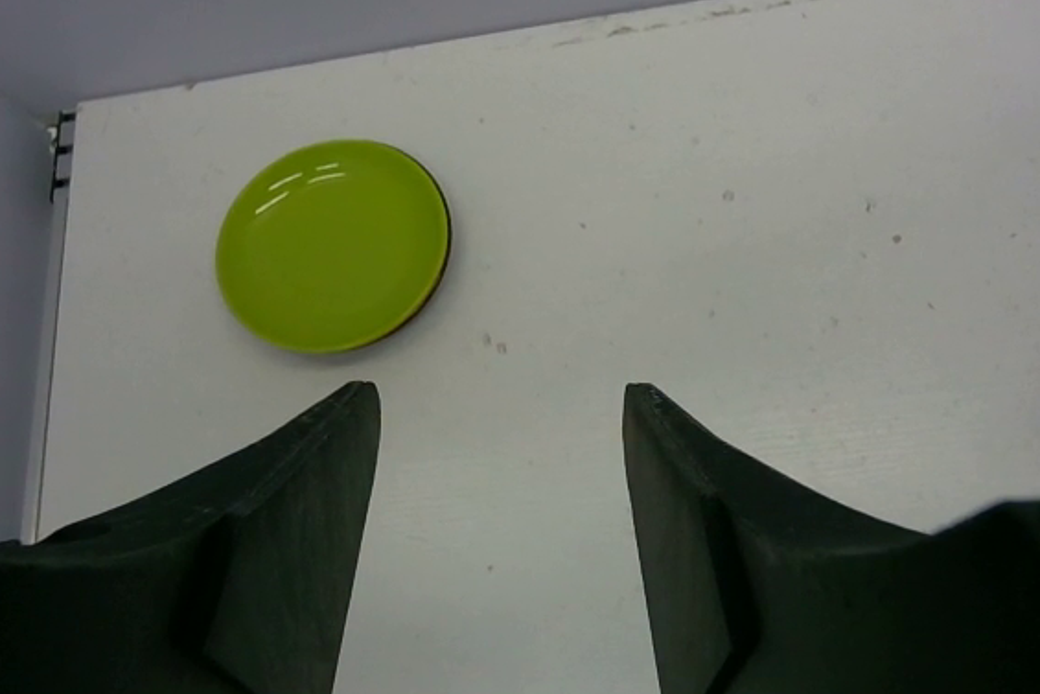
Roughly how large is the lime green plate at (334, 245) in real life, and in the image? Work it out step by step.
Actual size ~ 15.3 cm
Opposite edges: (216, 246), (450, 246)
Size in the image = 450 - 216 = 234 px
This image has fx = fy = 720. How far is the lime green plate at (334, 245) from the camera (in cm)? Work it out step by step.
Depth = focal length * actual size / size in the image = 720 * 15.3 / 234 = 47.1 cm
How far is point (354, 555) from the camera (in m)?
0.13
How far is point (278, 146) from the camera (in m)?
0.52
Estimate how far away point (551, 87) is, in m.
0.51
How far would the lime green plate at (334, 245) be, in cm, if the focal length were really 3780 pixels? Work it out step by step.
Depth = focal length * actual size / size in the image = 3780 * 15.3 / 234 = 247.2 cm
